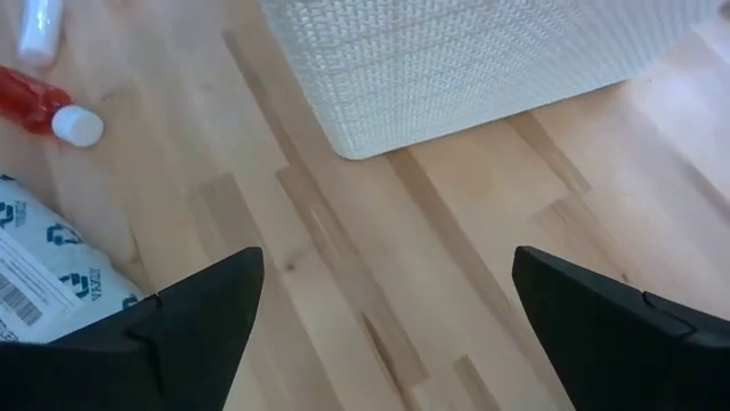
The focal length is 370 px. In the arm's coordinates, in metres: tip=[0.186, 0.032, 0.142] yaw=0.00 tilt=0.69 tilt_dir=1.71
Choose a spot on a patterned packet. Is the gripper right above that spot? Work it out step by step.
Patterned packet: pixel (46, 274)
Where the gripper would land: (405, 303)
Offset right in the picture ≈ -0.228 m
Offset up in the picture ≈ 0.016 m
Picture right, in the arm's axes = (cos(yaw), sin(yaw)) = (cos(0.00), sin(0.00)) = (1.000, 0.000)
Picture up, in the arm's axes = (-sin(yaw), cos(yaw)) = (0.000, 1.000)
Move = offset right × picture right + offset up × picture up = -0.228 × (1.000, 0.000) + 0.016 × (0.000, 1.000) = (-0.228, 0.016) m
Target = tip + move = (0.186, 0.032) + (-0.228, 0.016) = (-0.042, 0.048) m
Distance to move = √((-0.228)² + 0.016²) = 0.229 m
Lined up (within 0.02 m)? 0.229 ≥ 0.02, so no
